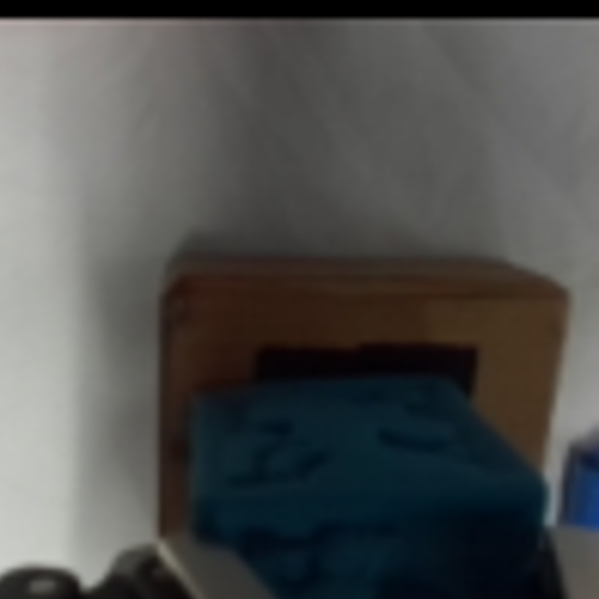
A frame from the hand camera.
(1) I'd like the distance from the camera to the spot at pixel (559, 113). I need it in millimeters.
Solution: ~199 millimeters
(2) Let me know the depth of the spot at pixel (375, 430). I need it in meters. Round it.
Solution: ~0.13 meters
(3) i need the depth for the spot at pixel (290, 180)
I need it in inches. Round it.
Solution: ~8 inches
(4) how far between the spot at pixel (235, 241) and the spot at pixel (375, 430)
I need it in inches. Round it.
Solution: ~3 inches
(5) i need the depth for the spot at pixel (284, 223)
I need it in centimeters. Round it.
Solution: ~19 centimeters
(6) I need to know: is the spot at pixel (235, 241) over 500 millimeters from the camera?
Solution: no
